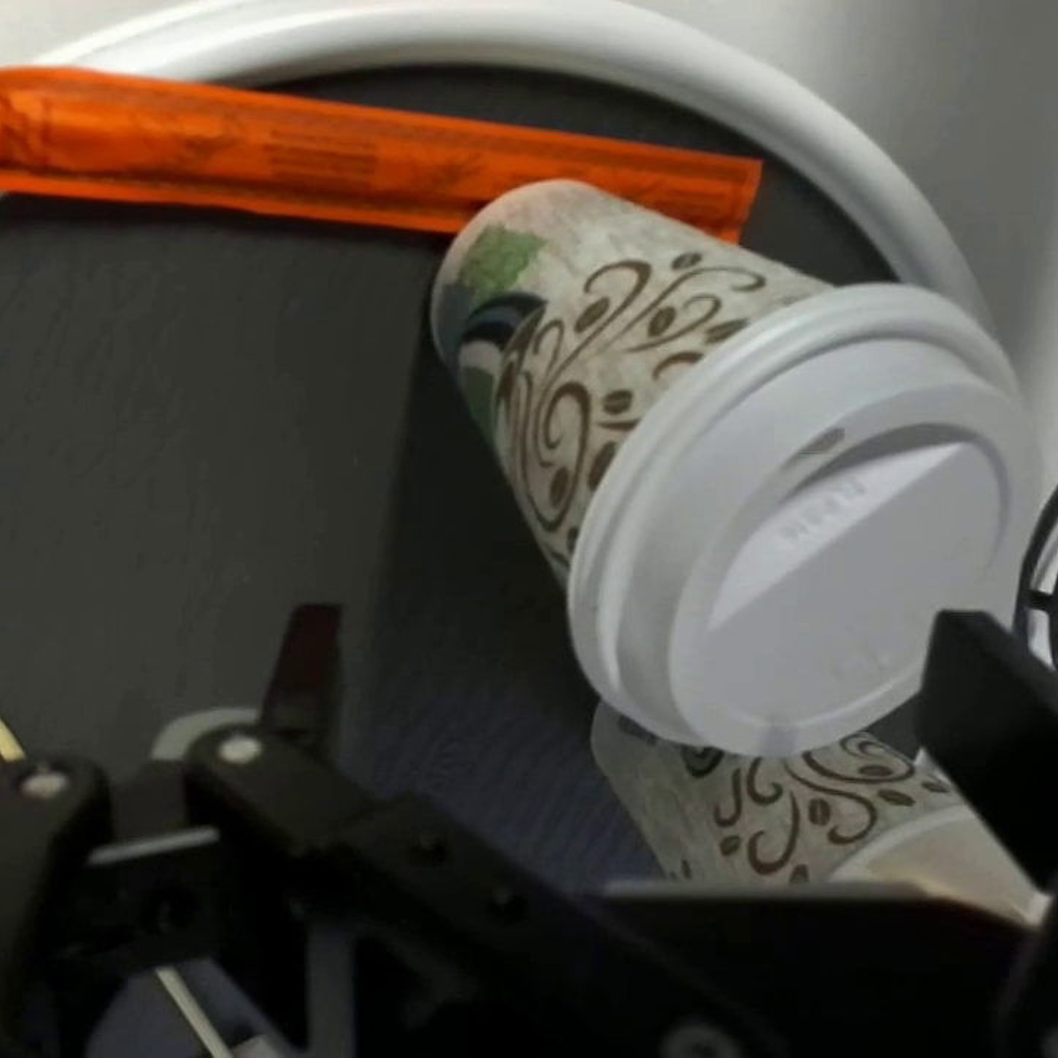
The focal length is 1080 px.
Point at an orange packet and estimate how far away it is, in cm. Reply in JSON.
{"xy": [40, 130], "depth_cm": 21.4}
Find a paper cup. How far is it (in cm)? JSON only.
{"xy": [757, 431], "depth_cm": 16.5}
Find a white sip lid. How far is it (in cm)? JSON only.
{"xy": [810, 516], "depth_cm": 17.3}
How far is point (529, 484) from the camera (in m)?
0.213
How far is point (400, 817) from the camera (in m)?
0.096
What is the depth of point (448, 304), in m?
0.259
